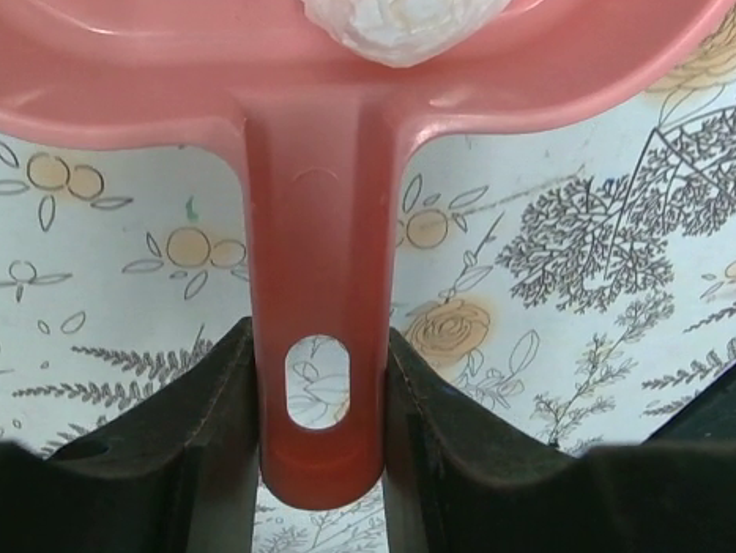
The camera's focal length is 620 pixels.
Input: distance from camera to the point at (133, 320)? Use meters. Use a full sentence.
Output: From the lens, the point at (133, 320) is about 0.165 metres away.
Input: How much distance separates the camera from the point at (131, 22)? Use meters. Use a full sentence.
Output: From the viewpoint of this photo, the point at (131, 22) is 0.109 metres away.
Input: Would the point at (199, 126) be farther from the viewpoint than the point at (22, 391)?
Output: Nope.
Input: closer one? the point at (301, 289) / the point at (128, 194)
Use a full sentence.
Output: Between the point at (128, 194) and the point at (301, 289), the nearer to the camera turns out to be the point at (301, 289).
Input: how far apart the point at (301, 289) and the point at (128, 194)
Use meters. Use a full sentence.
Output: The segment joining the point at (301, 289) and the point at (128, 194) has a length of 0.053 metres.
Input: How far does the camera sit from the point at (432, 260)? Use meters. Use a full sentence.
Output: The distance between the camera and the point at (432, 260) comes out to 0.169 metres.
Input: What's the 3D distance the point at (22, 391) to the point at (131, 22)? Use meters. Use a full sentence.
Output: distance from the point at (22, 391) to the point at (131, 22) is roughly 0.120 metres
